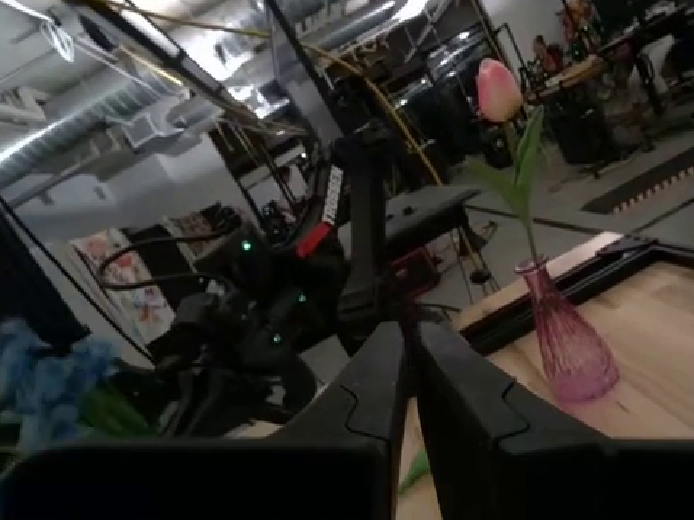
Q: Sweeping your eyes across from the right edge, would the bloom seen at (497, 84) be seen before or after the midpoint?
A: before
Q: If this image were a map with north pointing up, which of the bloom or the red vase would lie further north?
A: the bloom
